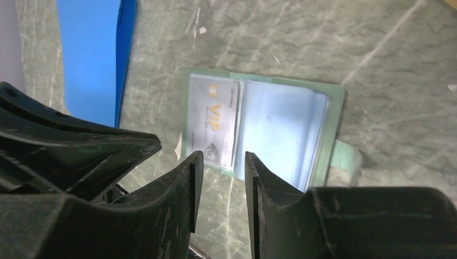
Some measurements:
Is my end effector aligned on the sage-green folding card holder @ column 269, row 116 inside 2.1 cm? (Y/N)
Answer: N.
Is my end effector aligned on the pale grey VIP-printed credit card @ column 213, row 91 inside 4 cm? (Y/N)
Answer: Y.
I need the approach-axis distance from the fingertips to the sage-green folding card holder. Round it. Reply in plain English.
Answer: In the pointing direction, the distance still to close between the jaws and the sage-green folding card holder is 5 cm.
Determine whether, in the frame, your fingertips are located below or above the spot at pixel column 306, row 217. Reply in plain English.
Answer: The fingertips appear above the spot at pixel column 306, row 217 in the frame.
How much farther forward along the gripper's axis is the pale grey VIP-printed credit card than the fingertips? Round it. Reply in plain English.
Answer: The approach-axis offset between the TCP and the pale grey VIP-printed credit card is 9 cm.
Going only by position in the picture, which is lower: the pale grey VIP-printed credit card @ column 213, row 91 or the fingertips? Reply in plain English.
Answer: In the picture, the fingertips appear lower than the pale grey VIP-printed credit card @ column 213, row 91.
